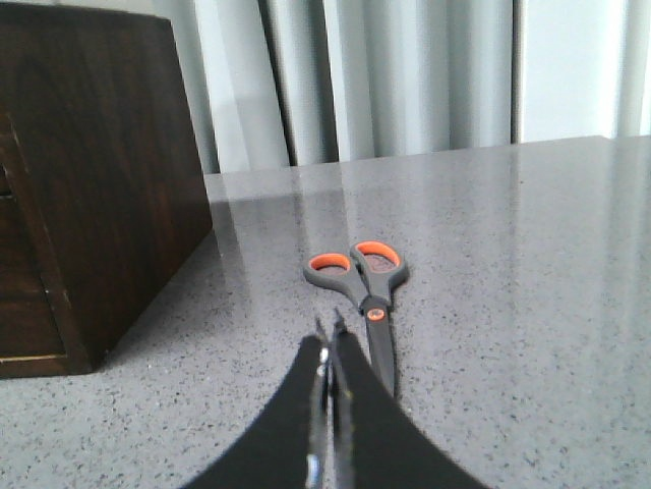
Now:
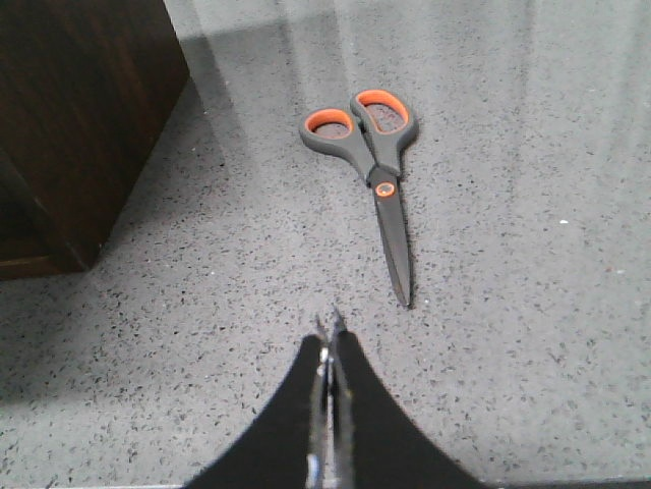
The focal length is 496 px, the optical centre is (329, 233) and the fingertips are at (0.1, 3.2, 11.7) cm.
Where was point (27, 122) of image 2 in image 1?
[75, 228]
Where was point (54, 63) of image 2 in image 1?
[107, 189]
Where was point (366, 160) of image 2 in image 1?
[360, 291]
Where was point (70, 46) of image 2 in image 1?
[122, 180]
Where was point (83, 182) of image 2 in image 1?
[107, 290]
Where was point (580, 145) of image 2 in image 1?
[552, 292]
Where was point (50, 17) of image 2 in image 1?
[112, 156]
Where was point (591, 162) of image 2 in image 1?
[562, 305]
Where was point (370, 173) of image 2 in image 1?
[363, 301]
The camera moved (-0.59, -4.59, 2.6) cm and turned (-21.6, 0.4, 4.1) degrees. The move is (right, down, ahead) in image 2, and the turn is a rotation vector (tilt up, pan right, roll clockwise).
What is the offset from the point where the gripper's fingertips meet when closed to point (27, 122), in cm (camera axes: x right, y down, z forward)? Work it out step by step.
Match in image 1: (75, 228)
Lens distortion: small
Without the rotation = (75, 228) rotated by (21.6, -0.4, -4.1) degrees = (45, 51)
Disparity in y = 51 - 122 = -71 px
Pixels from centre = 51 - 233 = -182 px
Depth = (focal length * move down - pixels from centre * move ahead) / disparity = (496 * (-4.59) - (-182) * 2.6) / (-71) = (-2276.64 - (-473.2)) / (-71) = -1803.44 / (-71) = 25.4 cm
Right of the camera: about -15.2 cm
Down from the camera: about -5.6 cm
From the fingertips = (right, down, depth) - fingertips = (-15.2, -5.6, 25.4) - (0.1, 3.2, 11.7) = (-15.3, -8.8, 13.7) cm
Between the fingers? no
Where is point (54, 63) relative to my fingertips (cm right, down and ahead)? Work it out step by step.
Match in image 1: (107, 189)
Lens distortion: small
Without the rotation = (107, 189) rotated by (21.6, -0.4, -4.1) degrees = (69, 3)
Disparity in y = 3 - 63 = -60 px
Pixels from centre = 3 - 233 = -230 px
Depth = (focal length * move down - pixels from centre * move ahead) / disparity = (496 * (-4.59) - (-230) * 2.6) / (-60) = (-2276.64 - (-598)) / (-60) = -1678.64 / (-60) = 28.0 cm
Right of the camera: about -15.3 cm
Down from the camera: about -9.5 cm
From the fingertips = (right, down, depth) - fingertips = (-15.3, -9.5, 28.0) - (0.1, 3.2, 11.7) = (-15.4, -12.7, 16.3) cm
Between the fingers? no
